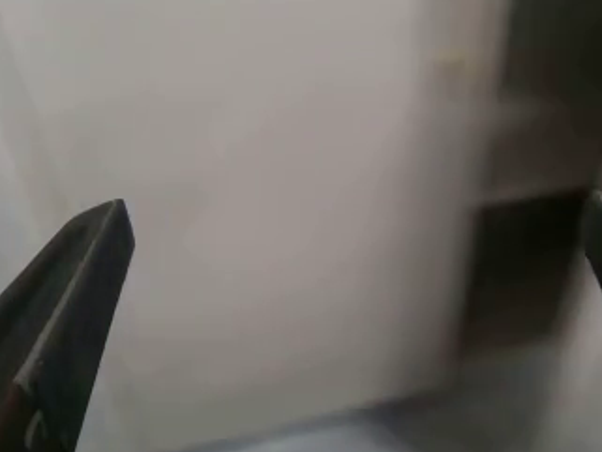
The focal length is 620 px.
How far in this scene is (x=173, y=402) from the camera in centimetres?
69.2

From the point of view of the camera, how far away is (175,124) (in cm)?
49.1

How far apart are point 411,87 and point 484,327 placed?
1.273 feet

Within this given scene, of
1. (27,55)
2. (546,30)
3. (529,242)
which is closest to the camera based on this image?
(27,55)

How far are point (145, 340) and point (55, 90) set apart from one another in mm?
278

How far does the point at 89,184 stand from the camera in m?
0.50

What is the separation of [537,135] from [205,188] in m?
0.34

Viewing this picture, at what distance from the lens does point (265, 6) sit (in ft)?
1.50

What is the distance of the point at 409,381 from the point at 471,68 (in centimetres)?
43.7

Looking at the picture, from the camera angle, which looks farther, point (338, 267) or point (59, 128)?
point (338, 267)

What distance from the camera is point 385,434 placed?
886 mm

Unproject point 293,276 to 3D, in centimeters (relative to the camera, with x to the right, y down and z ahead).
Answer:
(-0.8, 5.2, 62.9)

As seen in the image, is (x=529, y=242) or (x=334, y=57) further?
(x=529, y=242)

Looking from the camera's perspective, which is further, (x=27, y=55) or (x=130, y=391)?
(x=130, y=391)

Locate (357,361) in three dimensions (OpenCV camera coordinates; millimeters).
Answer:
(69, 166, 744)

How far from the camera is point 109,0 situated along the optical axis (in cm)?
42.0

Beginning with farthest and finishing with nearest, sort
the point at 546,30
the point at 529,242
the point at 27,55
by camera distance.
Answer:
the point at 529,242 → the point at 546,30 → the point at 27,55

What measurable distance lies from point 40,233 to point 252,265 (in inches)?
7.72

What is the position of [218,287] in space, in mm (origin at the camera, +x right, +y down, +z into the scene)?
(-83, 62, 607)

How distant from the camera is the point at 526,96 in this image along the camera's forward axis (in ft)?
1.90

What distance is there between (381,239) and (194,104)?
0.25 meters

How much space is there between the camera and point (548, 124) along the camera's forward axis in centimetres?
60.5

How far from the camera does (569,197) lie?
0.68m
